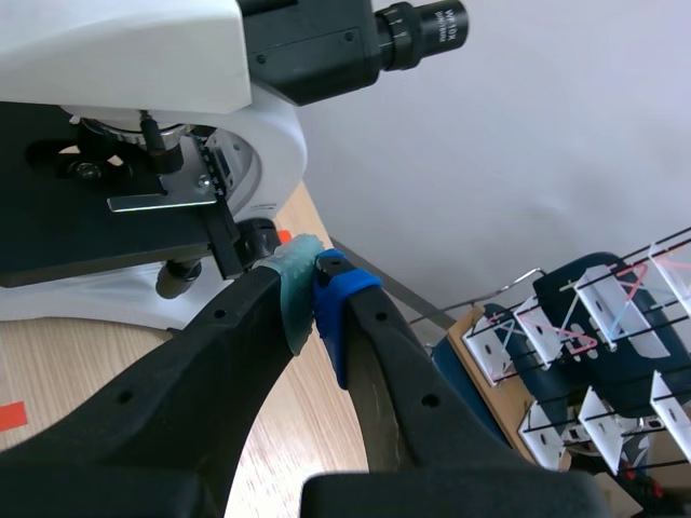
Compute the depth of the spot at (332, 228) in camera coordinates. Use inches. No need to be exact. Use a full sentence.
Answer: Relative to the camera, the spot at (332, 228) sits at a depth of 61 in.
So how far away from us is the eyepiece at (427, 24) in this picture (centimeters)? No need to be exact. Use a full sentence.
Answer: Along the camera's viewing axis, the eyepiece at (427, 24) is 24 cm out.
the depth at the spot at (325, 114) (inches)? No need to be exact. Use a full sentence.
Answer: The depth of the spot at (325, 114) is 48 in.
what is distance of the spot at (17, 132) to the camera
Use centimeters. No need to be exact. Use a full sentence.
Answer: From where the picture was taken, the spot at (17, 132) is about 24 cm away.
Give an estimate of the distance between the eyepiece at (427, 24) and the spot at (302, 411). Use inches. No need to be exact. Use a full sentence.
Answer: The actual distance between the eyepiece at (427, 24) and the spot at (302, 411) is close to 16 in.
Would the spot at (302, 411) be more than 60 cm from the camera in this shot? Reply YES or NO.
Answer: NO
